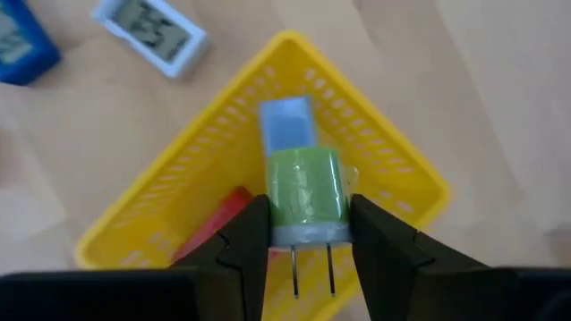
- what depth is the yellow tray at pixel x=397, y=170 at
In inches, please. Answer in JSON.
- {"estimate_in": 6.1}
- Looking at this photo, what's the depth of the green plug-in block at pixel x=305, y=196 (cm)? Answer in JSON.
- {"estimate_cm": 9.7}
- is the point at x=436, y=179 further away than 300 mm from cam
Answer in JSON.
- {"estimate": false}
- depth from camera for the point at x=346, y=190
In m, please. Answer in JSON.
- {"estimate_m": 0.102}
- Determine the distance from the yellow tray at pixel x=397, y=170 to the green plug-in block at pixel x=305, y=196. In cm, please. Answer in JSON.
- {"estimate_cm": 7.9}
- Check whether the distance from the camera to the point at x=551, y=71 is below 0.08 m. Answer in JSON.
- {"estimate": false}
